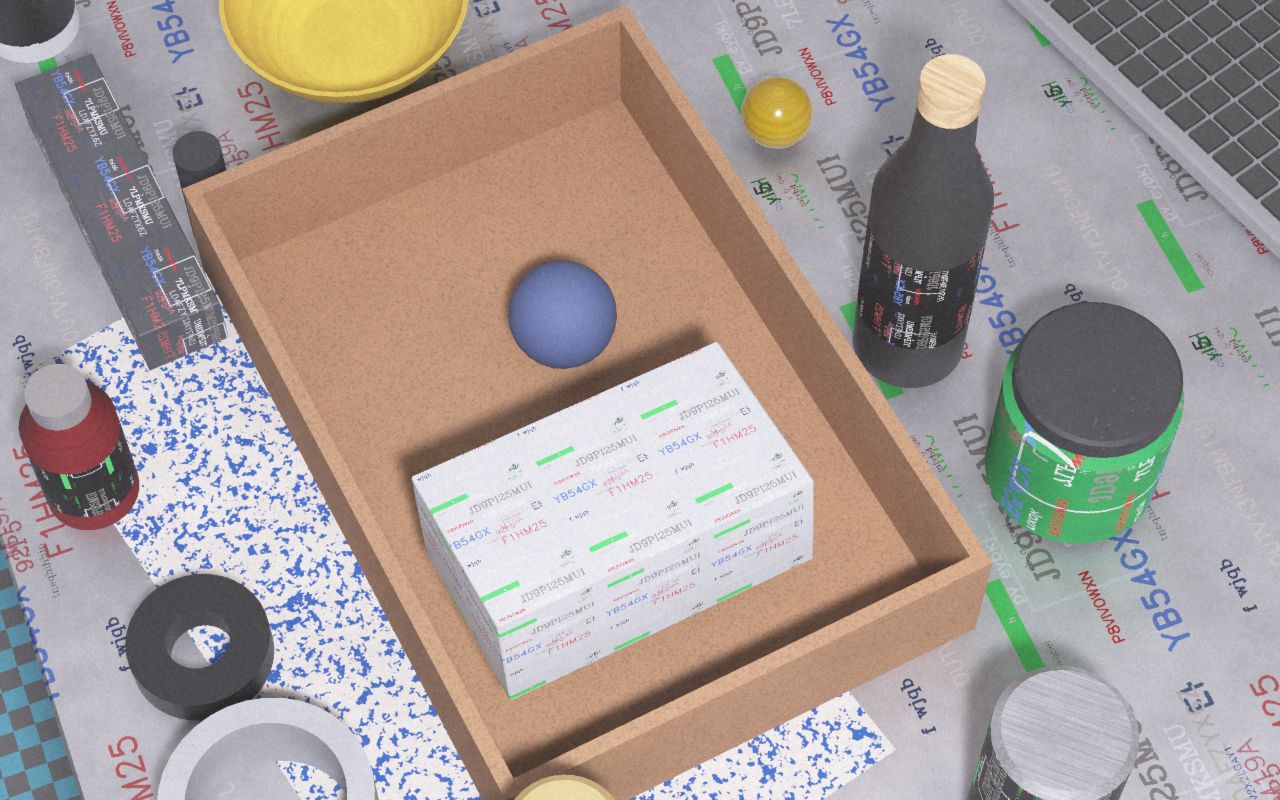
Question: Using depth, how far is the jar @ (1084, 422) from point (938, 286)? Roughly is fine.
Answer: approx. 10 cm

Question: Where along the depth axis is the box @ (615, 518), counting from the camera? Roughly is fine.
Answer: approx. 123 cm

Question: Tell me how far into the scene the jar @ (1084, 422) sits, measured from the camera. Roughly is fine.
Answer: approx. 127 cm

